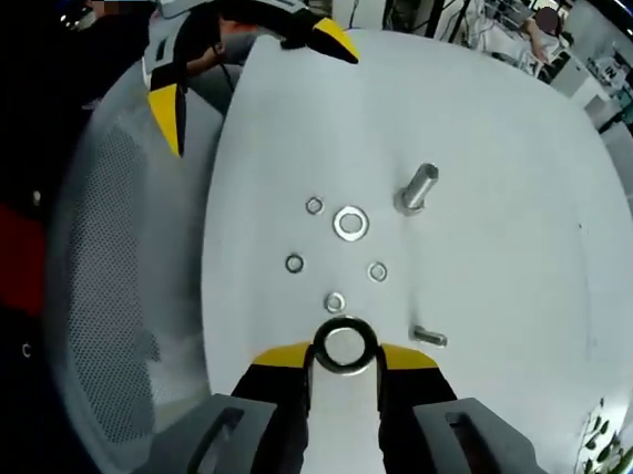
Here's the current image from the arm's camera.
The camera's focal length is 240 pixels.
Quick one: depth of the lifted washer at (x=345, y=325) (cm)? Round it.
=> 13
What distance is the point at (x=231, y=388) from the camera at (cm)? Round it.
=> 19
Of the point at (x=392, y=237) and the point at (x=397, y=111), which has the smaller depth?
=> point at (x=392, y=237)
